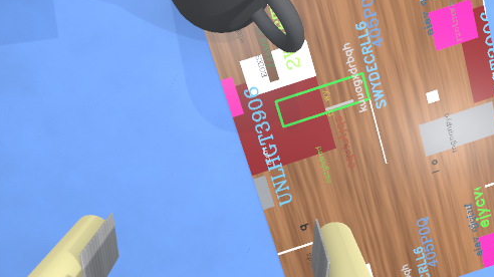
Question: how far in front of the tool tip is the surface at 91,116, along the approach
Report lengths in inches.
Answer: 5.7 in or so.

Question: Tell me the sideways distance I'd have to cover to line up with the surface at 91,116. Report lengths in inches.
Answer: For the surface at 91,116: 4.4 in to the left.

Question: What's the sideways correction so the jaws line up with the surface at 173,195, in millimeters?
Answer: Close to 52 mm to the left.

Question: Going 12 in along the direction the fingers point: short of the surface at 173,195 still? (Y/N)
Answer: N.

